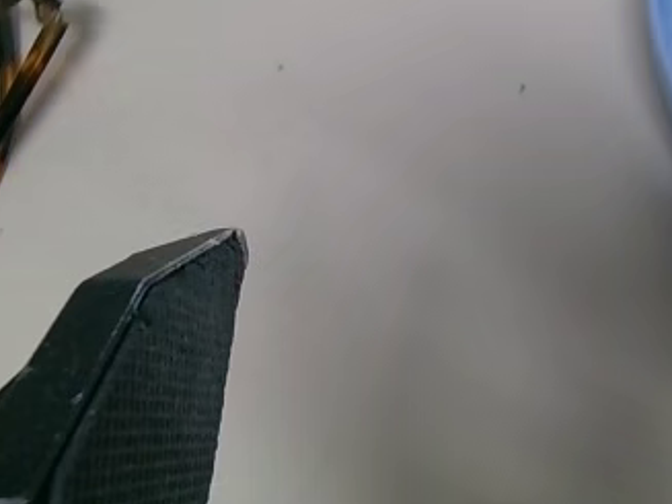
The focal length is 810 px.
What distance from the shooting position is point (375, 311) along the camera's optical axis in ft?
0.534

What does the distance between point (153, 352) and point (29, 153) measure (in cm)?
11.8

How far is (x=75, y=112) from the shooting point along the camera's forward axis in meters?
0.187

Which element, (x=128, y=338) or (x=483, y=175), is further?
(x=483, y=175)

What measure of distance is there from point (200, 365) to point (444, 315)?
81 mm

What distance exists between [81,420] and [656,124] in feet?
0.528

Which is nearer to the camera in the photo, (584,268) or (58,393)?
(58,393)

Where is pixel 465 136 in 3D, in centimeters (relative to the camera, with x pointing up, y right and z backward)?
(2.7, 3.0, -18.5)

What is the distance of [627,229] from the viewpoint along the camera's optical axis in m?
0.172

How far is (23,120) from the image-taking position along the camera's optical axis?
18.5cm

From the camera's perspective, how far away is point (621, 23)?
0.204 meters

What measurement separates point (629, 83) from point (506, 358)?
83 mm

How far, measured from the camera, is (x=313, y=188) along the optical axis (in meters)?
0.179

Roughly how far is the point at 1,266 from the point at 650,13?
0.505 feet

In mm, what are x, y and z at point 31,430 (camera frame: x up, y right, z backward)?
(-13, -23, -66)

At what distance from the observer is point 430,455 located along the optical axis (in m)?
0.148

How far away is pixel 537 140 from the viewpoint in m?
0.184

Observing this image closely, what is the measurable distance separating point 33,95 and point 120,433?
0.137m

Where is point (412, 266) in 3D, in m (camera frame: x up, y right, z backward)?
(-0.003, 0.016, -0.168)

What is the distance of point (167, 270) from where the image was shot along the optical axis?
83mm
